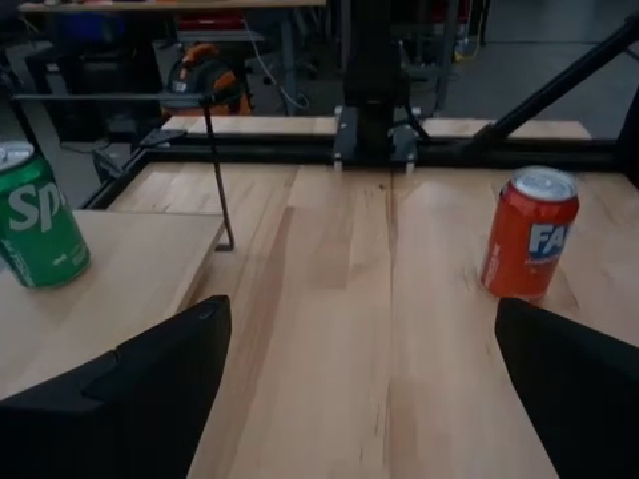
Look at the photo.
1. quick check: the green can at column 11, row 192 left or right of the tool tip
left
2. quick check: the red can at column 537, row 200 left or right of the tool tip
right
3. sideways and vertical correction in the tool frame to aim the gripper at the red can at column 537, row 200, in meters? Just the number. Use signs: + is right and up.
[0.162, -0.033]
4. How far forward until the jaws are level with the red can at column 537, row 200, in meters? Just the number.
0.253
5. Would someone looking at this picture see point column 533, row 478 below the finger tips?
Yes.
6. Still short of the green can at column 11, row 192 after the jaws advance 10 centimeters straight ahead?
Yes.
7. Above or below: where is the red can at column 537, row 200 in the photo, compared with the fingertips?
Above.
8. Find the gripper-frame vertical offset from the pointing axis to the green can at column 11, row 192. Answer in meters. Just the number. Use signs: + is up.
-0.020
